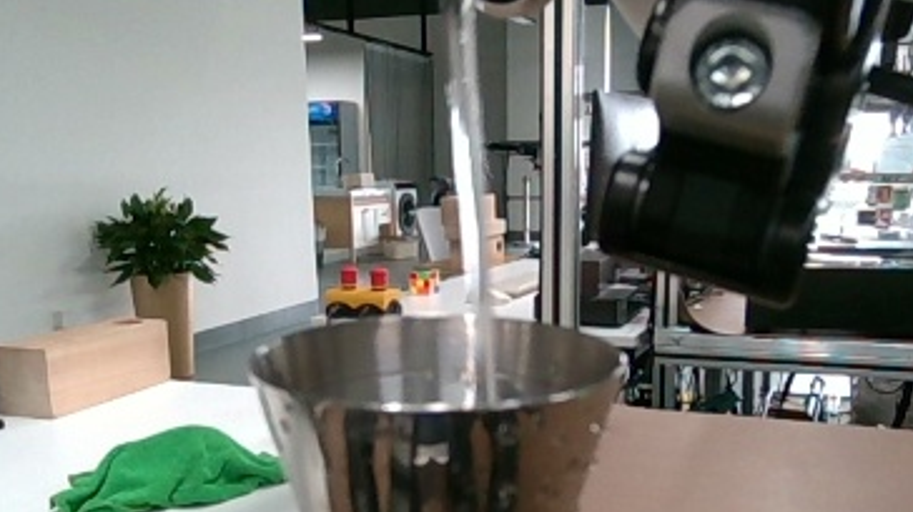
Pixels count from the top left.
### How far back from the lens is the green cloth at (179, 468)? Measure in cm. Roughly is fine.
Roughly 93 cm

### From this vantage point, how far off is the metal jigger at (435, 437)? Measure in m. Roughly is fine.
Roughly 0.11 m

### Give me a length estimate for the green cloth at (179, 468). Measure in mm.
Roughly 178 mm

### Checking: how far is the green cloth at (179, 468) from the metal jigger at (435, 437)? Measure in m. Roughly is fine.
Roughly 0.89 m

